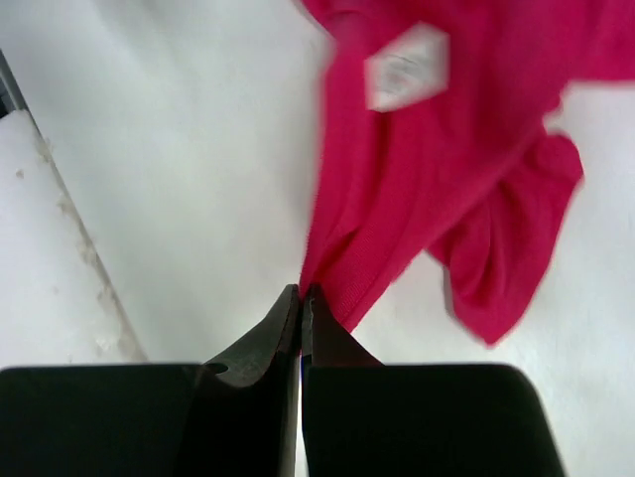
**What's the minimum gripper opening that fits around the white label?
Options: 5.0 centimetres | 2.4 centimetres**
5.0 centimetres

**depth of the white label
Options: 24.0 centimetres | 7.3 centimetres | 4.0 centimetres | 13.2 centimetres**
24.0 centimetres

